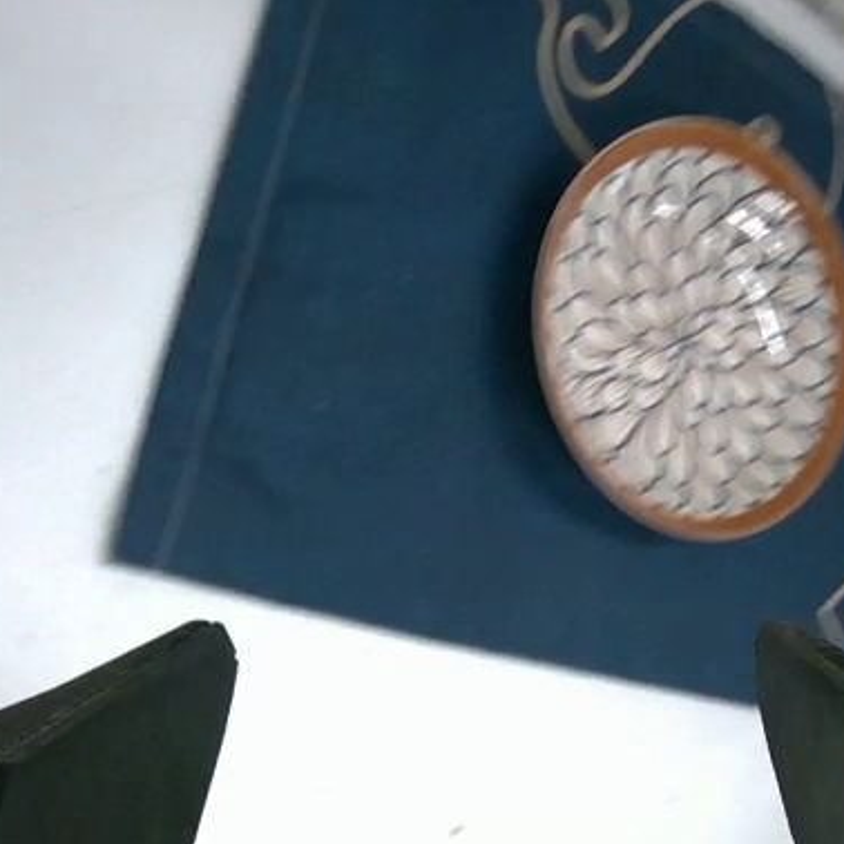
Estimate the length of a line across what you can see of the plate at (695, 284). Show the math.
Physical size ≈ 20.5 cm
Opposite edges: (698, 119), (698, 539)
Size in the image = 539 − 119 = 420 px
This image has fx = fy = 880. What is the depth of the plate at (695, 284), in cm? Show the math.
Distance from the camera = focal length × physical size / size in the image = 880 × 20.5 / 420 = 43.0 cm
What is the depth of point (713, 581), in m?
0.480
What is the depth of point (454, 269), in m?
0.399
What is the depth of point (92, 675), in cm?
11.6
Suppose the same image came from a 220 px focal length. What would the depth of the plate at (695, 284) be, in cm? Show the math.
Distance from the camera = focal length × physical size / size in the image = 220 × 20.5 / 420 = 10.7 cm
